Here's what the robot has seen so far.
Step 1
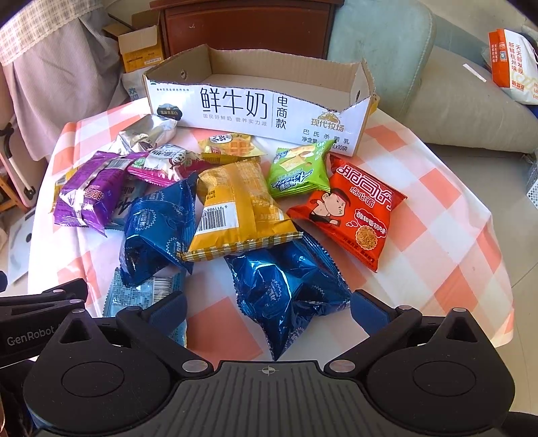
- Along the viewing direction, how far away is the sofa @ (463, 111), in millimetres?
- 488 millimeters
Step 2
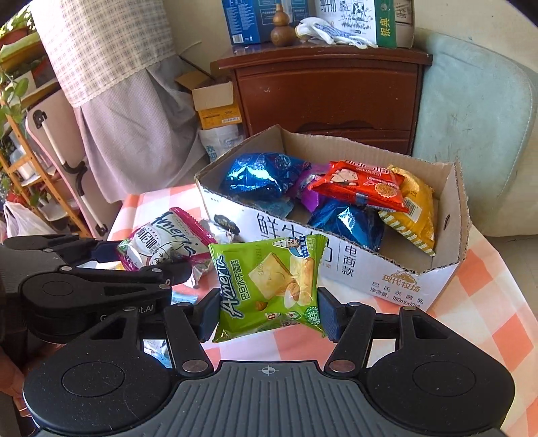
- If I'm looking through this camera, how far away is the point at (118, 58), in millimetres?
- 429 millimeters
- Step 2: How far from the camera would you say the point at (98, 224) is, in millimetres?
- 772 millimeters
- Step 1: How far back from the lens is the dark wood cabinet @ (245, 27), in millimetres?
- 470 millimeters
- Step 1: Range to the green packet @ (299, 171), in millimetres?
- 232 millimeters
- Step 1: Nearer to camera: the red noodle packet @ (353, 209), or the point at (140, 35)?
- the red noodle packet @ (353, 209)
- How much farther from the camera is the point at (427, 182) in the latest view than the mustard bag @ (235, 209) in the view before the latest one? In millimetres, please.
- 127 millimeters
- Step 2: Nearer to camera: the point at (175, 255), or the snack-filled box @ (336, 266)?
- the point at (175, 255)
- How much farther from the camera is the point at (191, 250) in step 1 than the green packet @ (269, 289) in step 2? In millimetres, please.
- 32 millimeters
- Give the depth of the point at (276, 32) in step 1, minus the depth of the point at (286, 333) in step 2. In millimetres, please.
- 275 millimeters
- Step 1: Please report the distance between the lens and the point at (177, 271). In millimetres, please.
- 207 millimeters
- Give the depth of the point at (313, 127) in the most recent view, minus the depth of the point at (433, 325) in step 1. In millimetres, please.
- 495 millimeters
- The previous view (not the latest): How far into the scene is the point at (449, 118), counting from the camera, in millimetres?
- 506 millimeters
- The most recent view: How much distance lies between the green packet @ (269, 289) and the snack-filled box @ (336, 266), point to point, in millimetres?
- 121 millimeters
